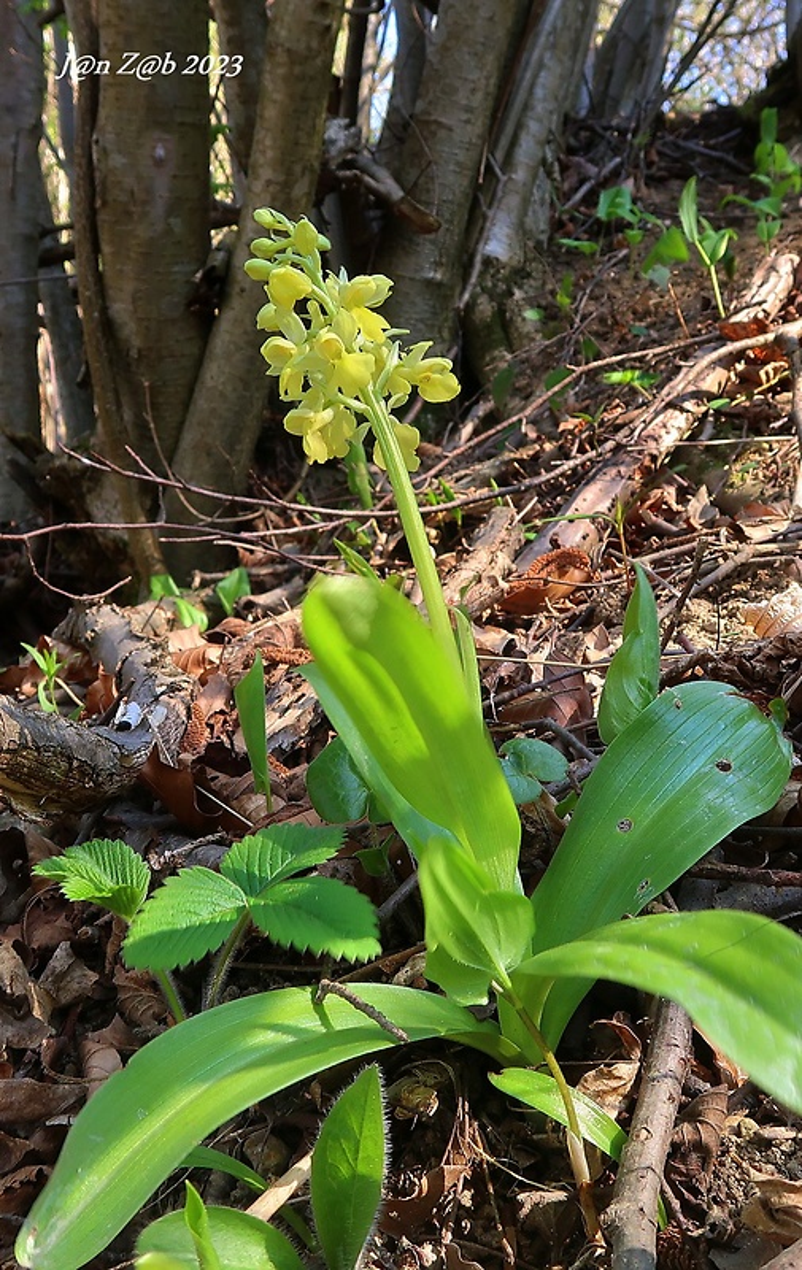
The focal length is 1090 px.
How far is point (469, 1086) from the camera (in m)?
0.33
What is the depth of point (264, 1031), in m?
0.30
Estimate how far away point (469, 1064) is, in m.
0.34
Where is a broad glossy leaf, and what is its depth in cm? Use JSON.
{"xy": [656, 815], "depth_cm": 33.3}
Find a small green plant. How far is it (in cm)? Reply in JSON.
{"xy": [223, 900], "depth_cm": 31.3}
